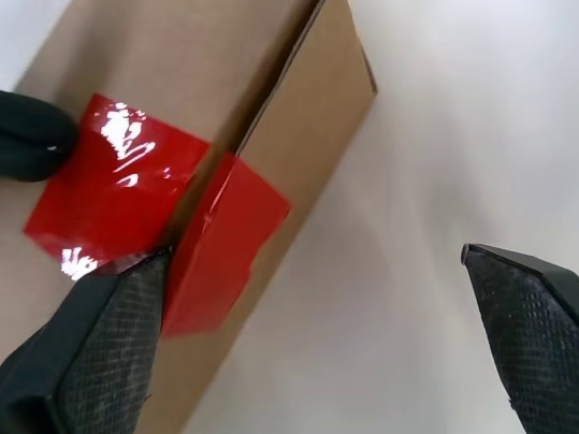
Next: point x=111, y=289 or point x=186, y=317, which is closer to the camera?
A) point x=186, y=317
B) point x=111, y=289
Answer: B) point x=111, y=289
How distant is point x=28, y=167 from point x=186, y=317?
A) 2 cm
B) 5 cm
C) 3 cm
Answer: B) 5 cm
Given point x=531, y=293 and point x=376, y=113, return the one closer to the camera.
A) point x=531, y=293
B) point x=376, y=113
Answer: A) point x=531, y=293
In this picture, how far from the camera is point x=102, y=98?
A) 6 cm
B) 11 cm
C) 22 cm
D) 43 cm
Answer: B) 11 cm
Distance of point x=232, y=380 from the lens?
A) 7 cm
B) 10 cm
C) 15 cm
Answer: C) 15 cm
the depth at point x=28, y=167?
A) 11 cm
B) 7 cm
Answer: A) 11 cm
